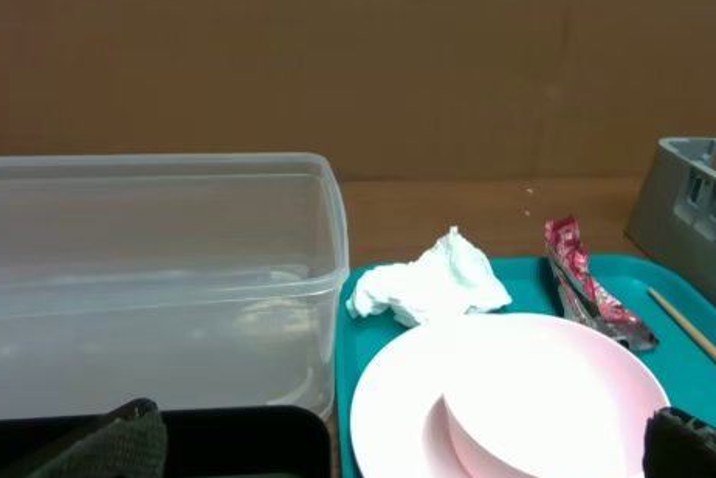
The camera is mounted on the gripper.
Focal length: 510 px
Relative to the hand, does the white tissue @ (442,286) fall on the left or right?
Right.
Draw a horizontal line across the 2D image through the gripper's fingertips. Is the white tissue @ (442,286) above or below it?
Above.
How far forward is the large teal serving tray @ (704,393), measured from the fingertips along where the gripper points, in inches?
7.5 inches.
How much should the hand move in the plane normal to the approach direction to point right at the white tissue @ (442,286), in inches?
1.0 inches to the right, then 4.9 inches down.
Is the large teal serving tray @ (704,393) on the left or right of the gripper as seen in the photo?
Right.
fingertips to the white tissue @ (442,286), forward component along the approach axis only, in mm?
269 millimetres.
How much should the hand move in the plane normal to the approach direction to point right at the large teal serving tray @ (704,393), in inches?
7.9 inches to the right, then 6.4 inches down.
